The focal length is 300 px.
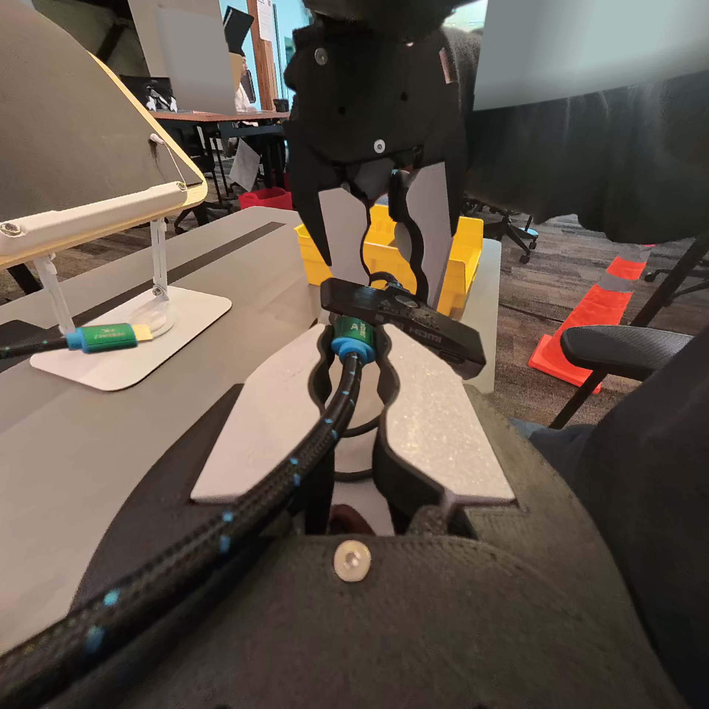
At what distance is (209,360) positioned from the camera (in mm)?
398

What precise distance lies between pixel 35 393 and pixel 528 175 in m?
0.564

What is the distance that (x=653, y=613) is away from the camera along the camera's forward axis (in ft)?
0.561

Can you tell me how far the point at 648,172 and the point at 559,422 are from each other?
0.804 m

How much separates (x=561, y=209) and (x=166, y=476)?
1.181 feet

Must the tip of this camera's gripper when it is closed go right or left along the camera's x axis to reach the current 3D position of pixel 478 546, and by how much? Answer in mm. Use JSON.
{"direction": "right", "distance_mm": 21}

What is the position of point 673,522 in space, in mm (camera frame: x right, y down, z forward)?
(183, 97, 171)

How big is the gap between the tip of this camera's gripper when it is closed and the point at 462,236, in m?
0.535

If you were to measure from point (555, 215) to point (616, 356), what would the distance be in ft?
0.543

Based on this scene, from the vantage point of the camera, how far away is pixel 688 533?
162mm

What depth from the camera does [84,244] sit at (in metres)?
2.458

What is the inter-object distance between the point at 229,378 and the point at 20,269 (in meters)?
1.991

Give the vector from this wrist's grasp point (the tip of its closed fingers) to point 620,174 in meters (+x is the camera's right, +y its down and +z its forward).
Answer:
(0.217, -0.136, 0.099)

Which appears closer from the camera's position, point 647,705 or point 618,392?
point 647,705

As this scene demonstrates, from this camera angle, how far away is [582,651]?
0.040 meters

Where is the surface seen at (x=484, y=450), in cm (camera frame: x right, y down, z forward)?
(3.1, 2.3, 7.2)

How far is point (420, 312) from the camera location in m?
0.167

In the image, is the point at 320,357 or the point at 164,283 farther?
the point at 164,283

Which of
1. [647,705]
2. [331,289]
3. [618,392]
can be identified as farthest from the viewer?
[618,392]

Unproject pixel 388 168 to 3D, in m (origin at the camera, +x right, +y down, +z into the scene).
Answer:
(0.019, -0.107, 0.171)

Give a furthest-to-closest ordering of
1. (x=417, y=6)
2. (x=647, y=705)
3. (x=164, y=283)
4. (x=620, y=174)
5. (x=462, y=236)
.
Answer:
1. (x=462, y=236)
2. (x=164, y=283)
3. (x=620, y=174)
4. (x=417, y=6)
5. (x=647, y=705)

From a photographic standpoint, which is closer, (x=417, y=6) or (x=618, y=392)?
(x=417, y=6)

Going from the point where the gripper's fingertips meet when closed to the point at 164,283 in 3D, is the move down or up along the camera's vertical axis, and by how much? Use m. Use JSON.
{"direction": "up", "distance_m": 0.104}

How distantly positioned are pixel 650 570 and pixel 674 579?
0.013m

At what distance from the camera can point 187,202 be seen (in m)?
0.410

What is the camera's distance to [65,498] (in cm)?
25.8

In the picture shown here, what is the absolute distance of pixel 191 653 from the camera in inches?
1.57
